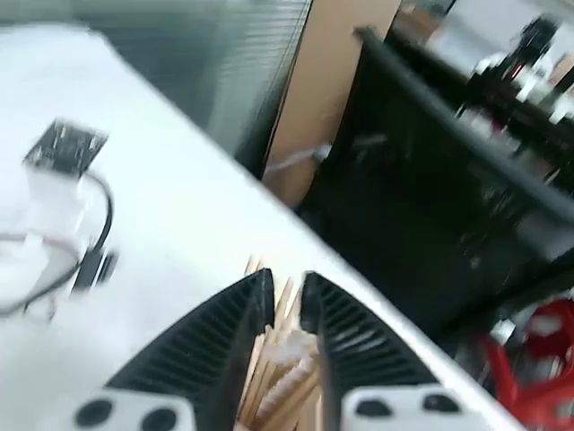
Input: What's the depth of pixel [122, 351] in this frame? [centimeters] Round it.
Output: ~34 centimeters.
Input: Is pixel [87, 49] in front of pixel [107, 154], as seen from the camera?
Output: Nope.
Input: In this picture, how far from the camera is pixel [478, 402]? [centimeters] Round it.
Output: ~44 centimeters.
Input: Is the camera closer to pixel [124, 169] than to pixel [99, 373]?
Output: Nope.
